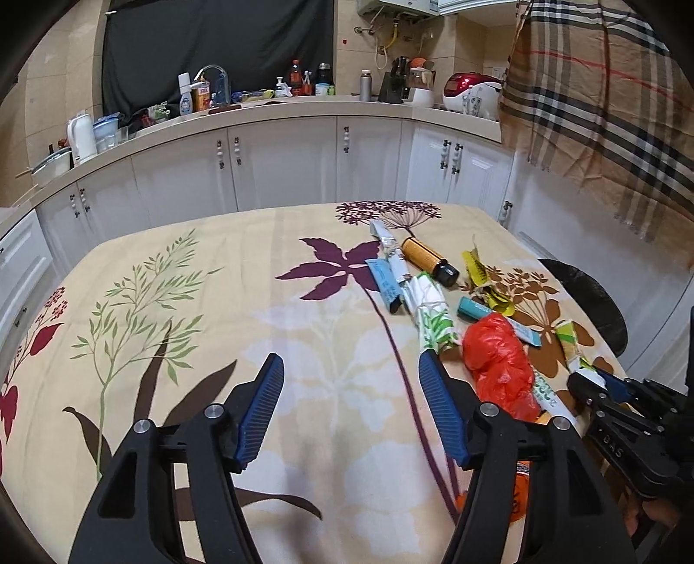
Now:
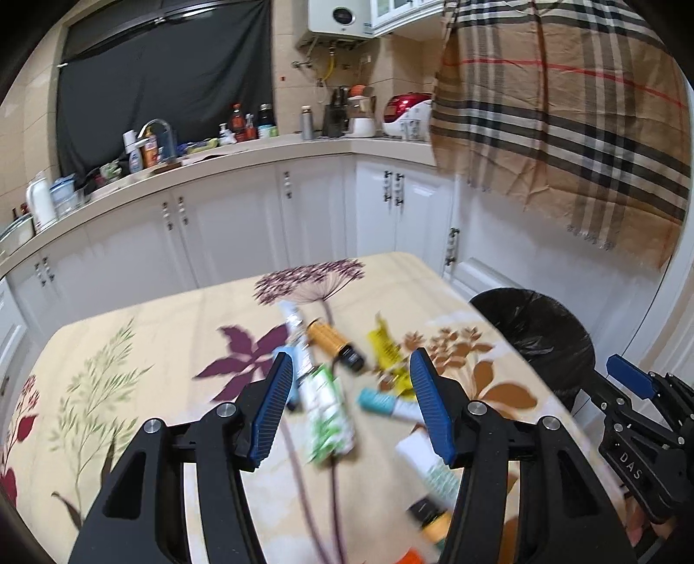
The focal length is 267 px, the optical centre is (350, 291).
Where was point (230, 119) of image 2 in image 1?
[289, 73]
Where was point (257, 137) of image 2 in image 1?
[313, 93]
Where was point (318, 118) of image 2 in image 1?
[377, 84]
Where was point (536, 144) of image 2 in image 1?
[594, 136]
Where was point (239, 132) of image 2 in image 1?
[296, 87]
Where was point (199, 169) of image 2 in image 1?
[258, 112]
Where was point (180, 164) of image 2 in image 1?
[239, 106]
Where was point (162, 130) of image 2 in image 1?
[218, 76]
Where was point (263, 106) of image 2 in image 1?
[322, 65]
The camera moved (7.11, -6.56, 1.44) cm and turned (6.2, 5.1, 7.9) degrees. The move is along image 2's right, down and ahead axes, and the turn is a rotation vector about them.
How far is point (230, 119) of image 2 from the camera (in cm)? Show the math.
Match in image 1: (289, 73)
Lens distortion: too large to triangulate
Depth by eye ≈ 118.2 cm
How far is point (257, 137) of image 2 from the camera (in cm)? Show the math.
Match in image 1: (313, 93)
Lens distortion: too large to triangulate
Depth by eye ≈ 132.5 cm
